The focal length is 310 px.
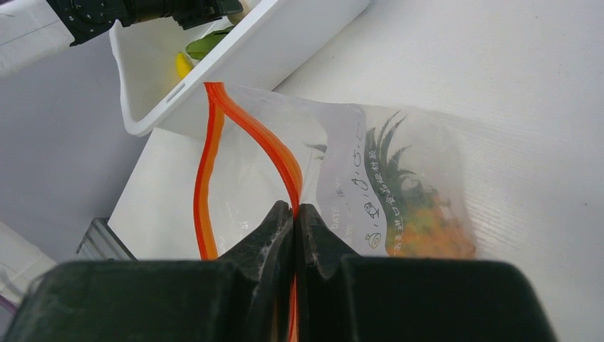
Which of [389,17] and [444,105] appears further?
[389,17]

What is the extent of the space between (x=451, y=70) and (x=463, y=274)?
1.330ft

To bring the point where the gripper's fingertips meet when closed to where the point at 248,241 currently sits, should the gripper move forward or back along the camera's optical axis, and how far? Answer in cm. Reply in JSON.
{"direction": "back", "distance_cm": 5.5}

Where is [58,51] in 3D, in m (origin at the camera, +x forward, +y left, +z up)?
(0.345, 0.274, 0.134)

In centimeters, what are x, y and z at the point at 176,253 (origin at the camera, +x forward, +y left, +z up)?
(54.0, 21.8, -14.8)

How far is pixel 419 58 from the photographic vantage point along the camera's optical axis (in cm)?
40.1

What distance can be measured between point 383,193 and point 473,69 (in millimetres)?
184

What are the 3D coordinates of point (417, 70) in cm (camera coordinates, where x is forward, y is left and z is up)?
(39.8, -15.4, 13.0)

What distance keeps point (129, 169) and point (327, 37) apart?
540mm

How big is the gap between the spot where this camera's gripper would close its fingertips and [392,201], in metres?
0.23

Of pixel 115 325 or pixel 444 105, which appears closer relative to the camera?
pixel 115 325

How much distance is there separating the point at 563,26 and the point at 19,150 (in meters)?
0.85

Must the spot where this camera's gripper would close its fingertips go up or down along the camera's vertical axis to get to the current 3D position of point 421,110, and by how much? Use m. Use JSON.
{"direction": "up", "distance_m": 0.092}

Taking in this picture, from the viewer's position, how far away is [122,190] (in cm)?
72.2

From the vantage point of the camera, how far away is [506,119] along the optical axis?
332mm

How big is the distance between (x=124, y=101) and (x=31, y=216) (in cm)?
37.8

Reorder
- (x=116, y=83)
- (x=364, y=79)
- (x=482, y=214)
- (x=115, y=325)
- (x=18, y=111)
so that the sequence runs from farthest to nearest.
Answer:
1. (x=116, y=83)
2. (x=18, y=111)
3. (x=364, y=79)
4. (x=482, y=214)
5. (x=115, y=325)

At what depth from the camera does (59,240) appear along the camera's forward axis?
68.1 cm

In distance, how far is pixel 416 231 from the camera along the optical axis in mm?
334

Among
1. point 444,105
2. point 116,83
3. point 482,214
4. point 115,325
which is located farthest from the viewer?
point 116,83

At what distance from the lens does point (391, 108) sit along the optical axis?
1.318ft

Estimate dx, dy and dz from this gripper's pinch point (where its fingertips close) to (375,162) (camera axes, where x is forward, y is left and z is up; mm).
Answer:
(225, -95, 27)

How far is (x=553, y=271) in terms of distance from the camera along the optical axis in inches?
11.08

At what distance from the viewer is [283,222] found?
0.417 ft

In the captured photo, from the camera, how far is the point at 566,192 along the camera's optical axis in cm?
29.1

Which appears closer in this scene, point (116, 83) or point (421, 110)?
point (421, 110)

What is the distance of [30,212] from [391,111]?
723 millimetres
